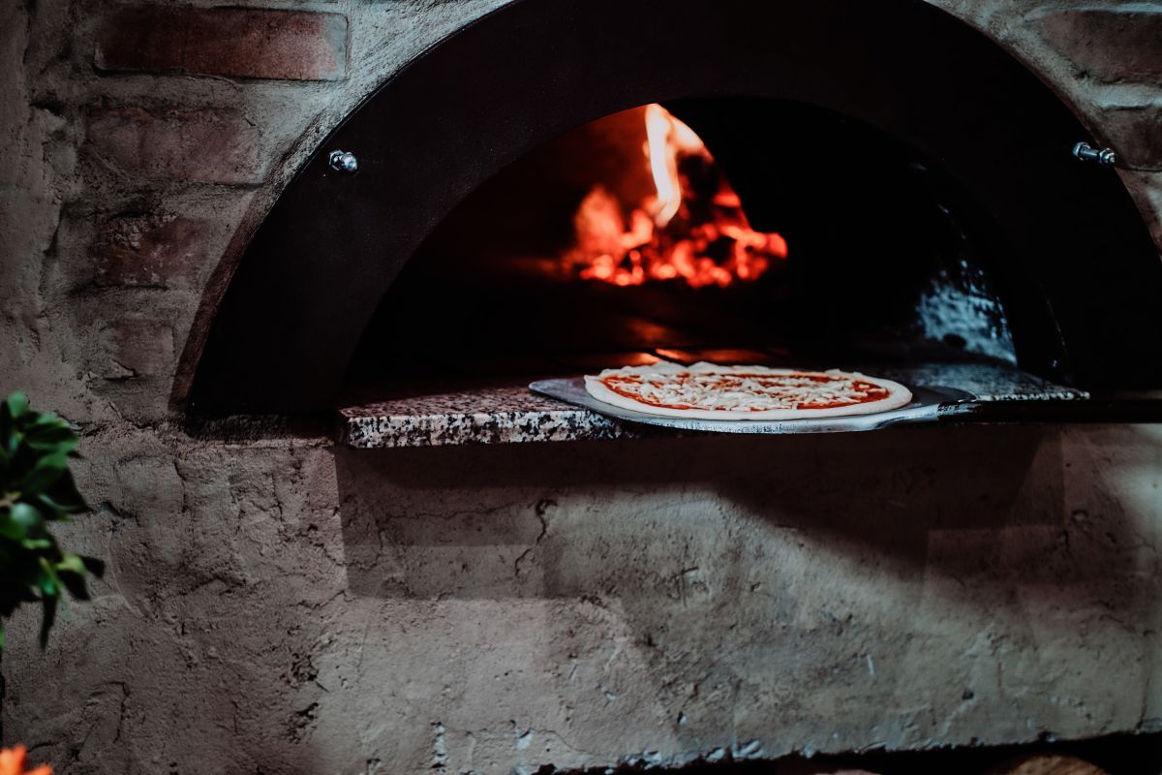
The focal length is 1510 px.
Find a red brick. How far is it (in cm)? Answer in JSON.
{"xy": [179, 145], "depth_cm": 142.8}
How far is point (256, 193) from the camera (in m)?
1.447
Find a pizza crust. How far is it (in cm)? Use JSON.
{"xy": [708, 396], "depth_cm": 152.6}
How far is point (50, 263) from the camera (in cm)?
143.0
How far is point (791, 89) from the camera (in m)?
1.520
